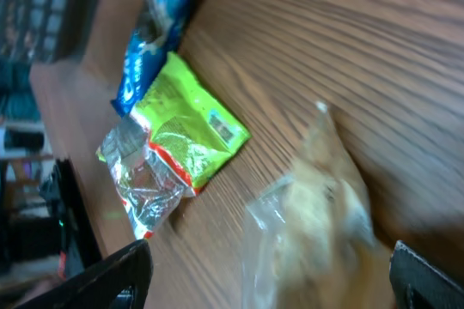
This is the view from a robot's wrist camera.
Measuring x from the photo's centre, increasing to the left, is the blue Oreo pack's horizontal error negative or positive?
A) positive
B) negative
A
With pixel x increasing to the right, is the image centre's x minus the blue Oreo pack's x-coordinate positive or negative?
A) negative
B) positive
B
